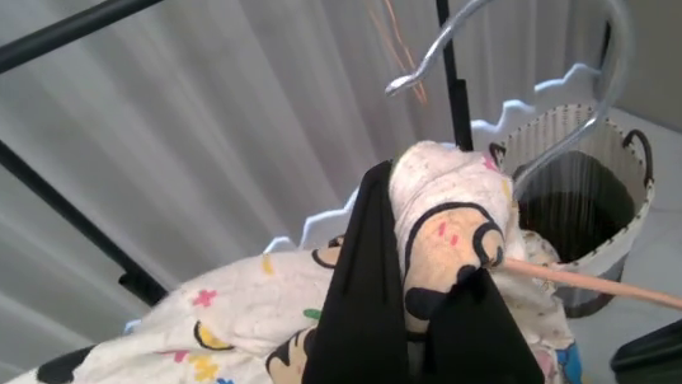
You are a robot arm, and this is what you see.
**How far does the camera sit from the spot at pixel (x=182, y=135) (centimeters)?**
Somewhere near 126.4 centimeters.

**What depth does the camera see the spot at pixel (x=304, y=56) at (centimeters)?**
Looks like 127.8 centimeters.

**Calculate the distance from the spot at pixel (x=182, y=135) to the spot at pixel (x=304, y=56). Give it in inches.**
They're about 17.3 inches apart.

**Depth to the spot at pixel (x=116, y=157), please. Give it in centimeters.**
Roughly 121.7 centimeters from the viewpoint.

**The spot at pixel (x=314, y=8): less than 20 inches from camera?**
no

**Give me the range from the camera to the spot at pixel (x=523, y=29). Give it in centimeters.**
Maybe 156.5 centimeters.

